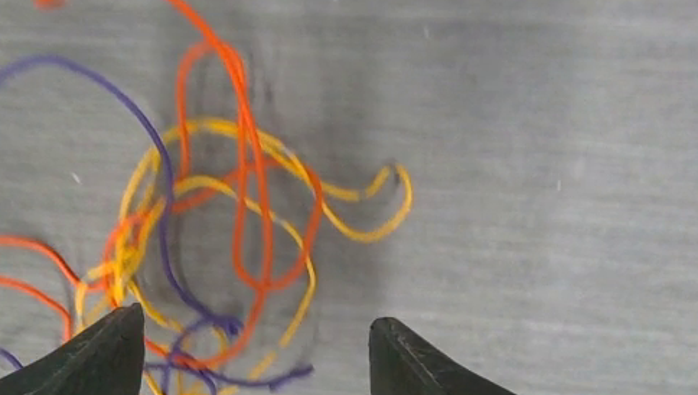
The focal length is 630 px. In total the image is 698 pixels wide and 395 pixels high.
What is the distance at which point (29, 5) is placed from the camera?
17.1 centimetres

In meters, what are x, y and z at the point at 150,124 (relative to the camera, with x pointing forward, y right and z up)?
(0.178, -0.058, 0.021)

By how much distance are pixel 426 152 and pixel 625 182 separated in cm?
5.5

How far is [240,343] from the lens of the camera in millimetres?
190

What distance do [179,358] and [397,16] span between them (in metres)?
0.120

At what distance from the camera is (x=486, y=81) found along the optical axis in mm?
179

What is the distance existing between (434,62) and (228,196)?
2.70 inches

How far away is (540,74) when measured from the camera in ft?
0.587

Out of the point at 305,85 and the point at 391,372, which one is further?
the point at 305,85

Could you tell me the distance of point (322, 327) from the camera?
0.624ft

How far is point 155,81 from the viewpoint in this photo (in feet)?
0.577

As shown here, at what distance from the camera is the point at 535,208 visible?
0.186 m

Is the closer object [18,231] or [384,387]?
[384,387]

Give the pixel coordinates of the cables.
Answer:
(227, 271)

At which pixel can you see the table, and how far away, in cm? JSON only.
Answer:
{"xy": [589, 126], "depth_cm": 18.2}

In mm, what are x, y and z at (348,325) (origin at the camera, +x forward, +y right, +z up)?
(190, -1, -39)

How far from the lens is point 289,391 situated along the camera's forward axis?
19.4 centimetres

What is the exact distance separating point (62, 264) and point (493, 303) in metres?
0.132
